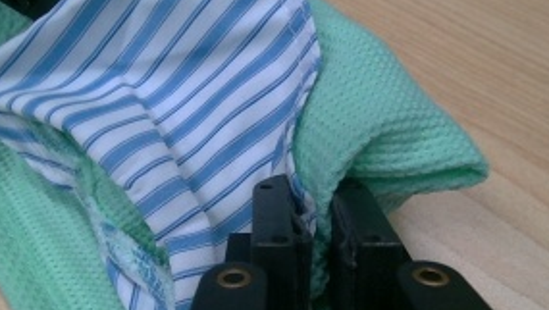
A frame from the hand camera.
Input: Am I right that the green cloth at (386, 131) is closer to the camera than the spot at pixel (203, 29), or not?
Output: Yes
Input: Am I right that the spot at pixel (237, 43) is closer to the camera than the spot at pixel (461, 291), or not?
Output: No
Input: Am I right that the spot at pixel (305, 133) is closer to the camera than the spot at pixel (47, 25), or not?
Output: Yes
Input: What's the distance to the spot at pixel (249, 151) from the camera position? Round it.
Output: The distance between the lens and the spot at pixel (249, 151) is 11 cm.
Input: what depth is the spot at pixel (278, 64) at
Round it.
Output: Measured from the camera, the spot at pixel (278, 64) is 11 cm away.
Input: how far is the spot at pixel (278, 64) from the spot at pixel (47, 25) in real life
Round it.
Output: The vector from the spot at pixel (47, 25) to the spot at pixel (278, 64) has a length of 7 cm.
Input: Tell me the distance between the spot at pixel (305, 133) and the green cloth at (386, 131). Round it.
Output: Straight-line distance, the spot at pixel (305, 133) to the green cloth at (386, 131): 2 cm.
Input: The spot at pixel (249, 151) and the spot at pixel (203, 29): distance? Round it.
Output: The real-world distance between the spot at pixel (249, 151) and the spot at pixel (203, 29) is approximately 4 cm.
